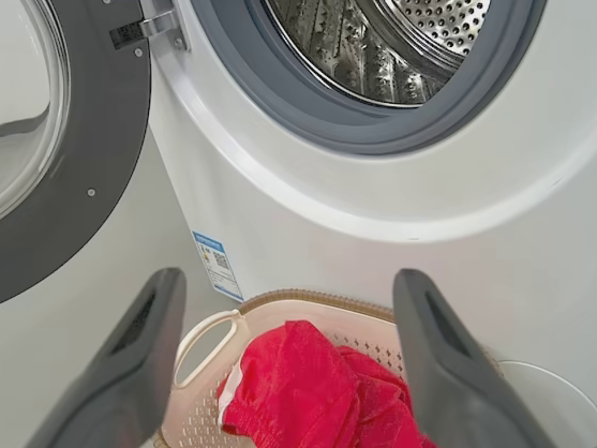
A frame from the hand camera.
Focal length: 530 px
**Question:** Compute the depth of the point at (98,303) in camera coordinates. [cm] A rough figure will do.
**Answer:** 84

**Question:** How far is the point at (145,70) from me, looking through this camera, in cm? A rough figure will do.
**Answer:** 52

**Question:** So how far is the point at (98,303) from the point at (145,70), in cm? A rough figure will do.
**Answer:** 46

